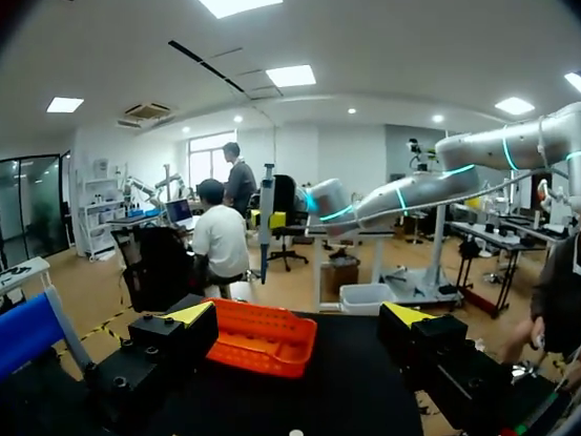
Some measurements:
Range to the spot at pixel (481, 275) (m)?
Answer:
2.13 metres
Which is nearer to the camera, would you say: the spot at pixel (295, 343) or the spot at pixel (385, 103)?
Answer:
The spot at pixel (295, 343)
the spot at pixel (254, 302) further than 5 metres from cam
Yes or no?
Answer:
No
